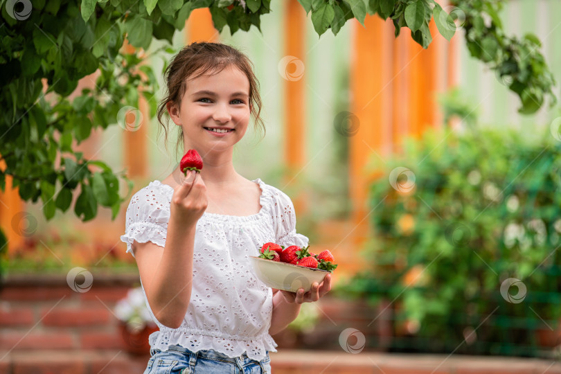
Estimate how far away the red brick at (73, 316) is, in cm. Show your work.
Edge pixels: (43, 320), (112, 317)
Real size ≈ 23.0 cm
Apparent size = √((112 - 43)² + (320 - 317)²) = 69 px
Focal length ≈ 1910 px
Distance from the camera = focal length × real size / apparent size = 1910 × 23.0 / 69 = 636.7 cm
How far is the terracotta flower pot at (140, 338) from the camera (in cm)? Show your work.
Edge pixels: (118, 329), (158, 329)
Real size ≈ 12.0 cm
Apparent size = 158 - 118 = 40 px
Distance from the camera = focal length × real size / apparent size = 1910 × 12.0 / 40 = 573.0 cm
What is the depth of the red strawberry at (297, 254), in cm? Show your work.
Edge pixels: (280, 253), (310, 255)
Real size ≈ 5.0 cm
Apparent size = √((310 - 280)² + (255 - 253)²) = 30 px
Distance from the camera = focal length × real size / apparent size = 1910 × 5.0 / 30 = 318.3 cm
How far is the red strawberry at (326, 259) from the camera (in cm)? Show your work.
Edge pixels: (327, 249), (327, 271)
Real size ≈ 3.6 cm
Apparent size = 271 - 249 = 22 px
Distance from the camera = focal length × real size / apparent size = 1910 × 3.6 / 22 = 312.5 cm
